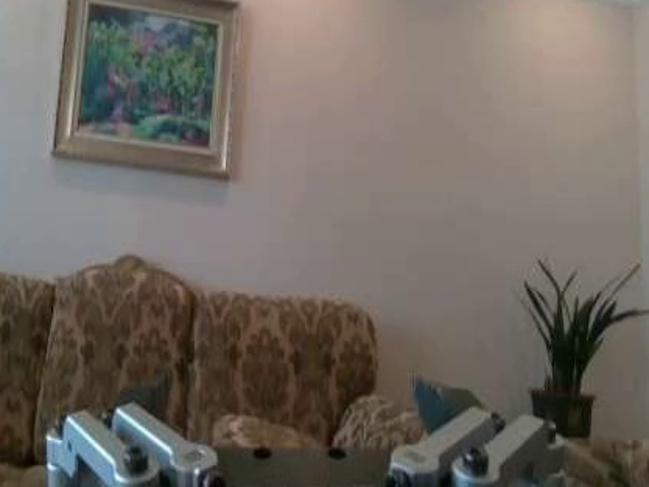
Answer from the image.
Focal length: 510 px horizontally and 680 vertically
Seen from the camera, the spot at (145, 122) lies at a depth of 2.22 m.
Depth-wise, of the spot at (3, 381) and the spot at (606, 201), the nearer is the spot at (3, 381).
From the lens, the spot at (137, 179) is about 2.20 m away.
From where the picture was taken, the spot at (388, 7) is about 2.61 m away.
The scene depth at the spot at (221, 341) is 1.93 m.
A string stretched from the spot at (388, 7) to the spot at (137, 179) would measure 1.41 m.
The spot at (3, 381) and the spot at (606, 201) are 2.88 m apart.
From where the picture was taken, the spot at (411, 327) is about 2.46 m away.
